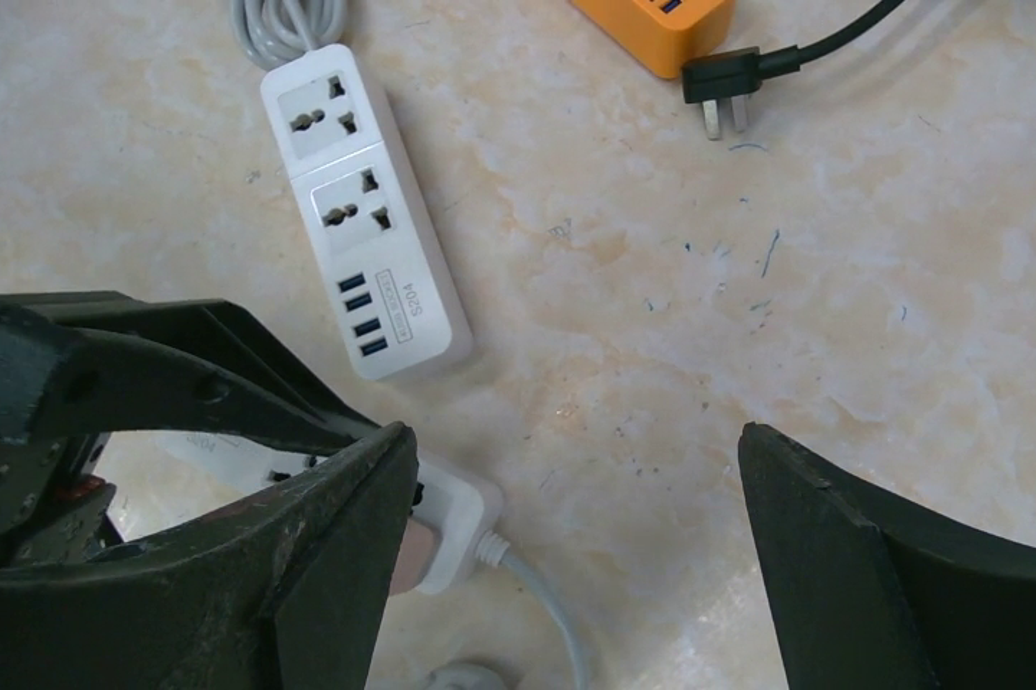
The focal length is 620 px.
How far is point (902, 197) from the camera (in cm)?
29.3
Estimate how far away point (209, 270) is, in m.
0.325
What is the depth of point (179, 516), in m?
0.305
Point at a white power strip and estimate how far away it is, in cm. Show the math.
Location: (387, 279)
Edges: (308, 54), (420, 373)
Apparent size = sqrt((420 - 308)**2 + (373 - 54)**2) = 338 px
Physical size ~ 16.0 cm
Distance = focal length * physical size / apparent size = 620 * 16.0 / 338 = 29.3 cm
